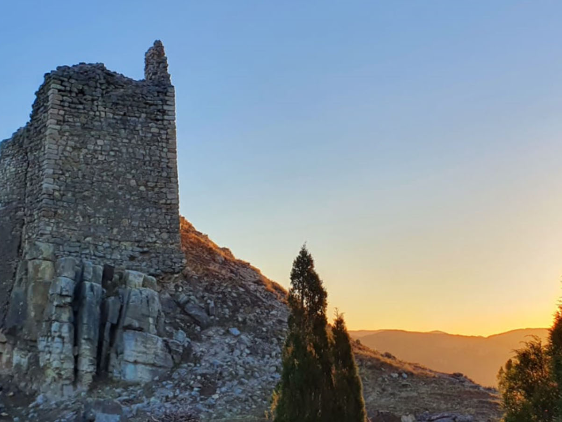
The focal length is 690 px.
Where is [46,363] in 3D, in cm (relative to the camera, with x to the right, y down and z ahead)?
(-539, 352, 1638)

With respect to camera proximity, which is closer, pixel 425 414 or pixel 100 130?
pixel 425 414

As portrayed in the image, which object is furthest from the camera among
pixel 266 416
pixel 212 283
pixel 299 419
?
pixel 212 283

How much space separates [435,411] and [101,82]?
1250 centimetres

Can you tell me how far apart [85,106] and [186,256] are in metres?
5.20

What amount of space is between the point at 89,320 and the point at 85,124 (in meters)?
5.55

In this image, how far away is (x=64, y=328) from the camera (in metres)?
16.6

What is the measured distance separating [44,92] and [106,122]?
6.28 feet

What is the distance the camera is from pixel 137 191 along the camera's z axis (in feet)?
62.9

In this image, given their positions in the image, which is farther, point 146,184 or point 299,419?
point 146,184

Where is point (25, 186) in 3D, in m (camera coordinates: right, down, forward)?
(-7.04, -0.67, 19.69)

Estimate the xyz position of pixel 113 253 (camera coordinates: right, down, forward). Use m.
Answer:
(-4.39, 1.13, 18.53)

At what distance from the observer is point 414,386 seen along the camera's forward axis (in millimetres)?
18690

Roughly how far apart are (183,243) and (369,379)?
7237 mm

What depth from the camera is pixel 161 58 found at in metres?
20.8

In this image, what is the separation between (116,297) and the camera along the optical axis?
17452mm

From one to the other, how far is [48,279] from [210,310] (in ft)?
13.7

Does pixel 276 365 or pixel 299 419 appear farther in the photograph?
pixel 276 365

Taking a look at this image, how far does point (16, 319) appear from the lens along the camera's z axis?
1794 centimetres

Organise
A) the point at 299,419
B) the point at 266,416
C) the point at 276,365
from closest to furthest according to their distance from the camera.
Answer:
the point at 299,419 → the point at 266,416 → the point at 276,365

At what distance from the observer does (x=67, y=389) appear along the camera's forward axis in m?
16.0

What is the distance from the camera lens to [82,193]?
18682 millimetres

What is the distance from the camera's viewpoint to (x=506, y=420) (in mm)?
8703
